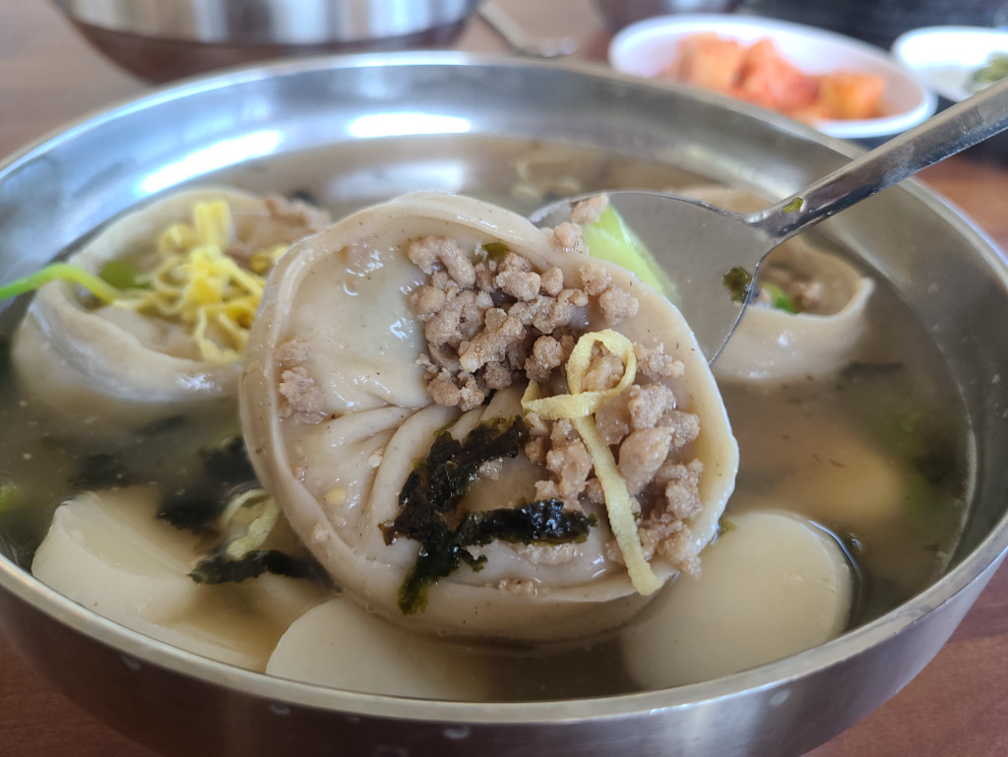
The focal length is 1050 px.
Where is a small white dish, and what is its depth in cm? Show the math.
Position in the image: (796, 47)
Edges: (627, 27), (935, 98)
Size in the image = √((935 - 627)² + (98 - 27)²) = 316 px
Physical size ≈ 9.6 cm
Distance = focal length · physical size / size in the image = 1050 · 9.6 / 316 = 31.9 cm
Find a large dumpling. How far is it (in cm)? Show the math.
Position in the image: (483, 422)
Edges: (265, 297), (705, 543)
Size in the image = √((705 - 265)² + (543 - 297)²) = 504 px
Physical size ≈ 7.4 cm
Distance = focal length · physical size / size in the image = 1050 · 7.4 / 504 = 15.4 cm
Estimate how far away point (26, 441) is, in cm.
17.5
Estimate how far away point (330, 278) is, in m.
0.162
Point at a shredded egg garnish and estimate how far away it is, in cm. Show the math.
Position in the image: (598, 446)
Edges: (578, 341), (640, 593)
Size in the image = √((640 - 578)² + (593 - 341)²) = 260 px
Physical size ≈ 3.6 cm
Distance = focal length · physical size / size in the image = 1050 · 3.6 / 260 = 14.5 cm
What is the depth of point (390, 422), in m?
0.162
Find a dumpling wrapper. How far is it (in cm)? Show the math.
Position in the image: (407, 422)
Edges: (274, 278), (640, 603)
Size in the image = √((640 - 274)² + (603 - 278)²) = 489 px
Physical size ≈ 7.4 cm
Distance = focal length · physical size / size in the image = 1050 · 7.4 / 489 = 15.9 cm
